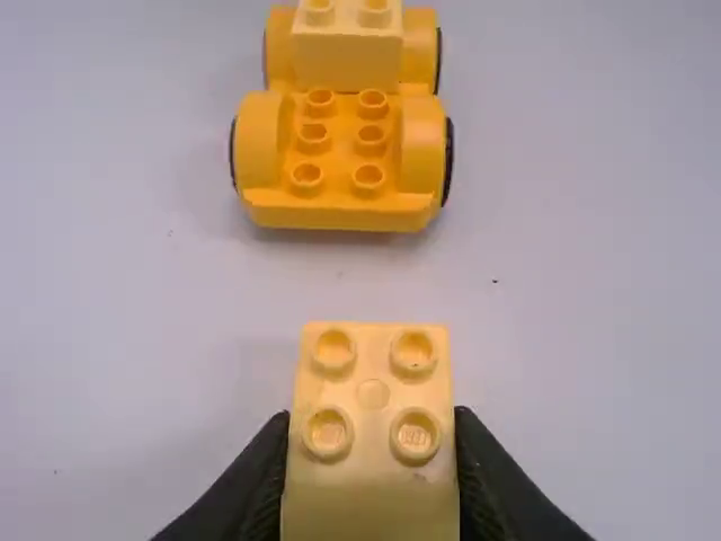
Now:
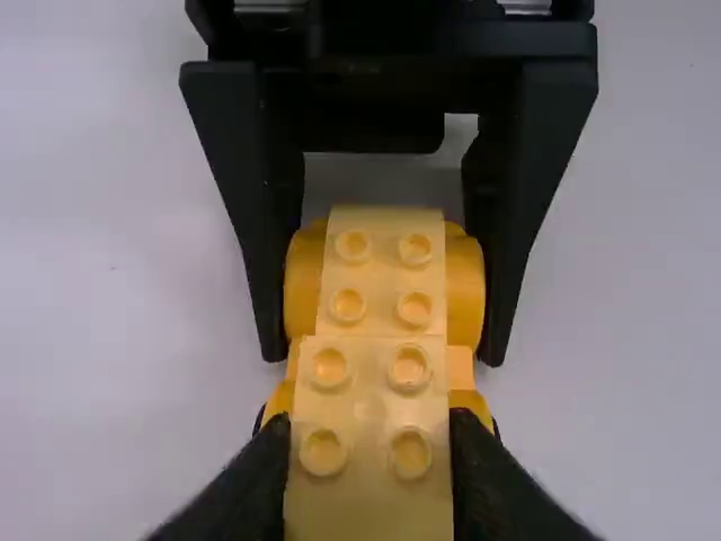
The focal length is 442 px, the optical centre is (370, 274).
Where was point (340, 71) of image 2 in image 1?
out of view
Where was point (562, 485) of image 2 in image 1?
[541, 213]
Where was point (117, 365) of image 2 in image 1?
[150, 122]
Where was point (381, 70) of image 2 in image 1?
out of view
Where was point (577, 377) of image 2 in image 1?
[556, 147]
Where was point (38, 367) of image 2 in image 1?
[80, 121]
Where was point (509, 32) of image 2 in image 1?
out of view
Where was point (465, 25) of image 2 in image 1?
out of view
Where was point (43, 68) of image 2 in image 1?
out of view
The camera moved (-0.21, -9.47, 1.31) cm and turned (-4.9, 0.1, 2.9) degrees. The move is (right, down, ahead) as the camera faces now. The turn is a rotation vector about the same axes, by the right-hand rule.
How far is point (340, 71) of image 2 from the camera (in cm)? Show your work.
In image 1: out of view, so can't triangulate
Estimated depth ≈ 10.7 cm
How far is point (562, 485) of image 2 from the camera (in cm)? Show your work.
In image 1: (541, 213)
Lens distortion: small
With the camera's turn undone = (541, 213) rotated by (4.9, -0.1, -2.9) degrees = (539, 165)
Parallax in y = 165 - 485 = -320 px
Pixels from centre = 165 - 274 = -109 px
Depth = (focal length × move down - pixels from centre × move ahead) / parallax = (442 × (-9.47) - (-109) × 1.31) / (-320) = (-4185.74 - (-142.79)) / (-320) = -4042.95 / (-320) = 12.6 cm
